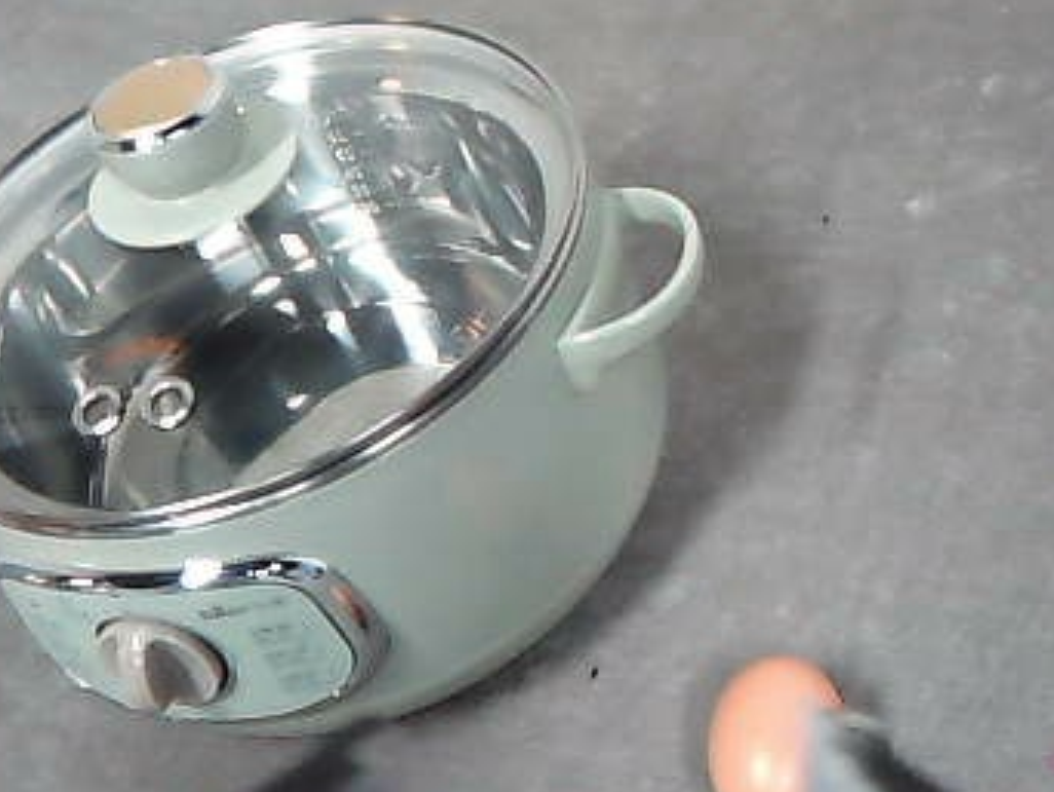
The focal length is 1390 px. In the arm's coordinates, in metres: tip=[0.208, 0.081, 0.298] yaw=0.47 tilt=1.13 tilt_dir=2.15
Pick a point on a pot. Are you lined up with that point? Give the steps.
Pot: at (411, 559)
Where the gripper would land if lowered straight down: below the image
Error right in the image ≈ -0.103 m
Error up in the image ≈ 0.189 m
Image right, in the arm's axes = (cos(yaw), sin(yaw)) = (cos(0.47), sin(0.47)) = (0.892, 0.453)
Image up, in the arm's axes = (-sin(yaw), cos(yaw)) = (-0.453, 0.892)
Move = error right × image right + error up × image up = -0.103 × (0.892, 0.453) + 0.189 × (-0.453, 0.892) = (-0.177, 0.122) m
Goal = tip + move = (0.208, 0.081) + (-0.177, 0.122) = (0.031, 0.203) m
Distance to move = √((-0.177)² + 0.122²) = 0.215 m
Lined up (within 0.02 m)? 0.215 ≥ 0.02, so no
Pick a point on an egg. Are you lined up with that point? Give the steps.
Egg: at (759, 750)
Where the gripper would land if lowered straight down: below the image
Error right in the image ≈ -0.008 m
Error up in the image ≈ 0.147 m
Image right, in the arm's axes = (cos(yaw), sin(yaw)) = (cos(0.47), sin(0.47)) = (0.892, 0.453)
Image up, in the arm's axes = (-sin(yaw), cos(yaw)) = (-0.453, 0.892)
Move = error right × image right + error up × image up = -0.008 × (0.892, 0.453) + 0.147 × (-0.453, 0.892) = (-0.074, 0.128) m
Goal = tip + move = (0.208, 0.081) + (-0.074, 0.128) = (0.134, 0.209) m
Distance to move = √((-0.074)² + 0.128²) = 0.148 m
Lined up (within 0.02 m)? 0.148 ≥ 0.02, so no
